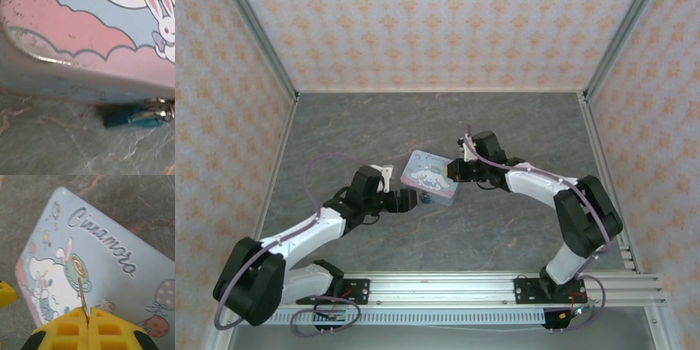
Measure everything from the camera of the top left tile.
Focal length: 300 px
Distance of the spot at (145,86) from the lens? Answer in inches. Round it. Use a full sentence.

Along the camera's viewing axis, the spot at (145,86) is 4 inches out.

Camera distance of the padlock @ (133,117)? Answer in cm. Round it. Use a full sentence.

The padlock @ (133,117) is at a depth of 15 centimetres.

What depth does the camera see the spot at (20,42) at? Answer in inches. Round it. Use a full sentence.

From the viewpoint of this photo, the spot at (20,42) is 4 inches away.

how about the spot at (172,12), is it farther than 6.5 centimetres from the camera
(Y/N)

Y.

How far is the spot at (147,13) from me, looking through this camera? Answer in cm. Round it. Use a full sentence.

From the viewpoint of this photo, the spot at (147,13) is 11 centimetres away.

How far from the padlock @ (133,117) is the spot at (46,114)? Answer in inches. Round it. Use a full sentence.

The 3D distance between the spot at (46,114) and the padlock @ (133,117) comes to 2 inches.

